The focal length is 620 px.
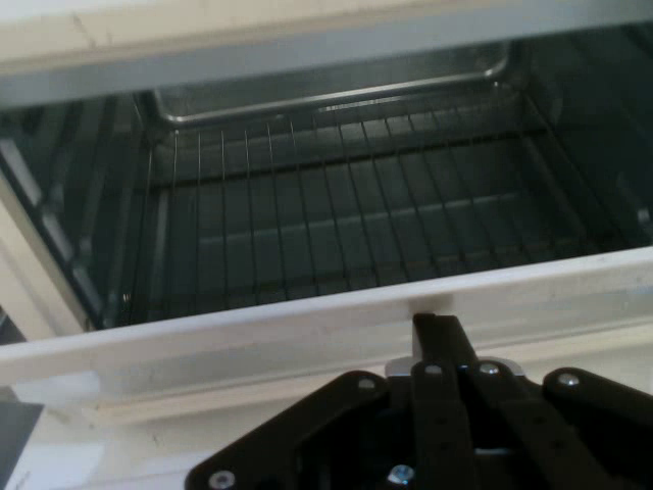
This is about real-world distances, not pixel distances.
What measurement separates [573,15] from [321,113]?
333 millimetres

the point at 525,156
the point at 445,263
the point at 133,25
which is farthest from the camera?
the point at 525,156

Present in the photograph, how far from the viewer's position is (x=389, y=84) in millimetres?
564

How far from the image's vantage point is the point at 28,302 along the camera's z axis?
32.8 cm

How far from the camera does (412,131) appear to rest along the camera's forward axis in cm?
53.9

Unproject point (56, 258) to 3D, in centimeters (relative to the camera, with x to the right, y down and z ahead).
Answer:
(-13.8, 0.7, 31.7)

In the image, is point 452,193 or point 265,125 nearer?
point 452,193

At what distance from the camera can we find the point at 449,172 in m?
0.505

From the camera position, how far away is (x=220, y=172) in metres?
0.528

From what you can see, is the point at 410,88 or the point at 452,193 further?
the point at 410,88

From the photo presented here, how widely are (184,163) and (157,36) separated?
1.012ft

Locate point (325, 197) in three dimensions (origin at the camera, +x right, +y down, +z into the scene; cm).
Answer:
(-0.1, -3.8, 50.1)

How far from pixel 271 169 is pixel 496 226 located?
0.192m

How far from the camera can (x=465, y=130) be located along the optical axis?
0.534 m

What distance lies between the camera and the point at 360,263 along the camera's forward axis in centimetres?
44.8

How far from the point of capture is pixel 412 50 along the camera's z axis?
0.247 metres

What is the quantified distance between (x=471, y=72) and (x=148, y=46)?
394 mm

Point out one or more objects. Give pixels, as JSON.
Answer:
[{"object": "thin wire rack", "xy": [337, 225]}]
